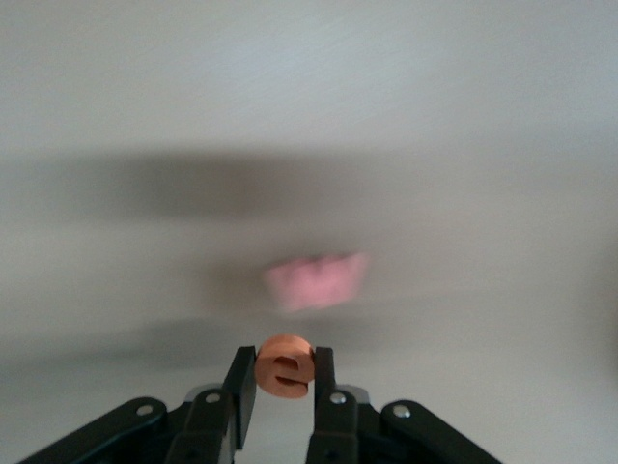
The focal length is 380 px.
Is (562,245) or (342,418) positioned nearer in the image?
(342,418)

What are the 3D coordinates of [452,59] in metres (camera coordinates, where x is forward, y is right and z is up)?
(0.166, 0.063, 0.078)

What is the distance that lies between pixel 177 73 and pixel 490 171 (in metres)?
0.150

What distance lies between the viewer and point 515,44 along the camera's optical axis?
167 mm

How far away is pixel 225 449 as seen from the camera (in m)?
0.096

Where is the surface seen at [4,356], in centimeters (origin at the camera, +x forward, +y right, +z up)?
(18.3, -15.2, -6.1)

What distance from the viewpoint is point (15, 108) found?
15.4cm

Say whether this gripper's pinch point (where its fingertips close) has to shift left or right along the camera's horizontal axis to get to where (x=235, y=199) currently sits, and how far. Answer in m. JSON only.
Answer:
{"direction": "left", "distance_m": 0.024}

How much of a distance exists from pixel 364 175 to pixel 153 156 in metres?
0.096

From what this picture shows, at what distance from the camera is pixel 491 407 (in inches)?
8.67

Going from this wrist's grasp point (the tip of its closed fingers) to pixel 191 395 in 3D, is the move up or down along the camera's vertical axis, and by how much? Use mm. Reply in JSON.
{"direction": "down", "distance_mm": 19}

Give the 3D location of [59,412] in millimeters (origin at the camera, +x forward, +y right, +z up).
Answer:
(194, -132, -94)

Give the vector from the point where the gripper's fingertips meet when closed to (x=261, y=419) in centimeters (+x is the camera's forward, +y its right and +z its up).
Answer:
(4.3, -1.7, -4.3)

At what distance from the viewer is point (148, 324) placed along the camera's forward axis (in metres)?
0.185

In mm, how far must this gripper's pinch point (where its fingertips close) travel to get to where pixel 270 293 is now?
39

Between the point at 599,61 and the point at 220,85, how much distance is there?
0.174 meters

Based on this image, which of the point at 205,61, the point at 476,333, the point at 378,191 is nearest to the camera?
the point at 205,61

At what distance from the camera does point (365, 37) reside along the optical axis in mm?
160

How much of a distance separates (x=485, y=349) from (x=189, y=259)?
0.549ft

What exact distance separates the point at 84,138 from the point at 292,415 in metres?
0.174

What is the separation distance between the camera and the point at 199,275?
181 millimetres

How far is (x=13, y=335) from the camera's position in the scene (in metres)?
0.180

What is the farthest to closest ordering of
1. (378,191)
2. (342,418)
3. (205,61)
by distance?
(378,191) → (205,61) → (342,418)

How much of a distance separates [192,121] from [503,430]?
0.812ft

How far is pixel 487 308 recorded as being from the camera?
0.202m

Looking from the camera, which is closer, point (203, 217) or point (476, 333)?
point (203, 217)

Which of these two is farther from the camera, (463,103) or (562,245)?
(562,245)
